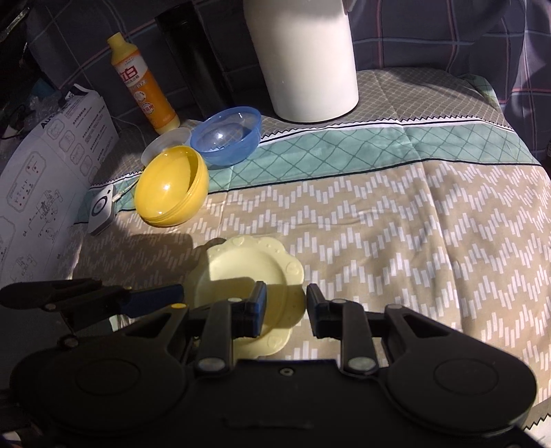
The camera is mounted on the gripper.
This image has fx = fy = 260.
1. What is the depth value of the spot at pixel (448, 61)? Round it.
about 14in
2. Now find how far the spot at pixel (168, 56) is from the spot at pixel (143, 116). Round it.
about 7in
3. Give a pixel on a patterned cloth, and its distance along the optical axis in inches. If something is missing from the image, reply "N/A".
(396, 214), 9in
